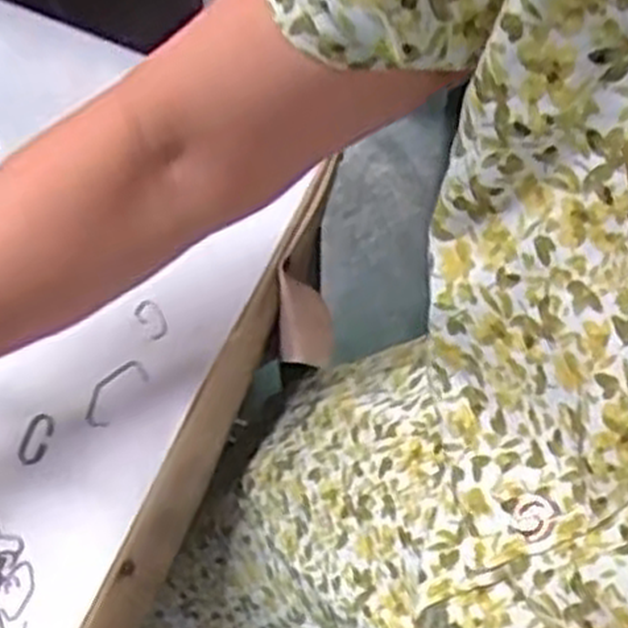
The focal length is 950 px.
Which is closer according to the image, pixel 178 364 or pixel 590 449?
pixel 590 449

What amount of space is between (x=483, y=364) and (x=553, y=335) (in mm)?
40

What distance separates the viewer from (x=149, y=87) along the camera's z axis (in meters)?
0.40

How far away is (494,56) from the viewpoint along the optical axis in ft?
0.98

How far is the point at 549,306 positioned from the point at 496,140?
0.06 meters

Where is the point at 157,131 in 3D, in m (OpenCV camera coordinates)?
(-0.062, -0.072, 0.403)

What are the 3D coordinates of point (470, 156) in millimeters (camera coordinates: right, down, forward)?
(54, -53, 335)

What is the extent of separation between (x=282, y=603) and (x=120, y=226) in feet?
0.86

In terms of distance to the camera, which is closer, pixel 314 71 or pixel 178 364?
pixel 314 71

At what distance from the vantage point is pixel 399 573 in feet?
1.50

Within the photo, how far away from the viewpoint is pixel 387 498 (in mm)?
465

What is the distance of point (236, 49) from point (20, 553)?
0.27m

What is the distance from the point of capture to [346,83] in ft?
1.15

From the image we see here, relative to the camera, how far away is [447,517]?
417mm

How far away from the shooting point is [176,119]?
402 mm

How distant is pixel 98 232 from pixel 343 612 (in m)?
0.23

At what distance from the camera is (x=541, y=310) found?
13.49 inches

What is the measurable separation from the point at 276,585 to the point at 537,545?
0.783ft

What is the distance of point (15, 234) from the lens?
40.5cm

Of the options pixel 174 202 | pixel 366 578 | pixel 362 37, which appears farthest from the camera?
pixel 366 578

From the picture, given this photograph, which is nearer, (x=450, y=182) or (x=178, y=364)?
(x=450, y=182)

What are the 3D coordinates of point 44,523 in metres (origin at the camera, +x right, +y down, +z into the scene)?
(-0.141, 0.109, 0.493)

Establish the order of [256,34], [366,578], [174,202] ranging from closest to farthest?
[256,34] < [174,202] < [366,578]
